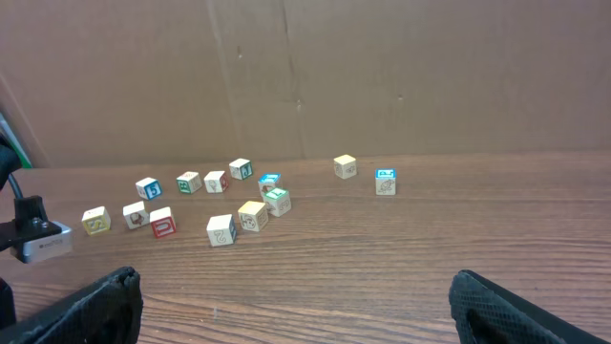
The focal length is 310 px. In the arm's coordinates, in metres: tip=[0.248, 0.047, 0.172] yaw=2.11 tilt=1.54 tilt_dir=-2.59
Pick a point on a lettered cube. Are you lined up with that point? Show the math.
Lettered cube: at (385, 175)
Where the gripper would land, going straight down: below the picture
Offset right in the picture: about 0.103 m
Offset up in the picture: about 0.355 m
Picture right, in the arm's axes = (cos(yaw), sin(yaw)) = (cos(2.11), sin(2.11)) = (-0.513, 0.858)
Picture up, in the arm's axes = (-sin(yaw), cos(yaw)) = (-0.858, -0.513)
Move = offset right * picture right + offset up * picture up = 0.103 * (-0.513, 0.858) + 0.355 * (-0.858, -0.513) = (-0.357, -0.094) m
New position = tip + move = (0.248, 0.047) + (-0.357, -0.094) = (-0.109, -0.047) m
Length of the move = sqrt((-0.357)^2 + (-0.094)^2) = 0.369 m
Lined up (within 0.02 m)? 0.369 >= 0.02, so no
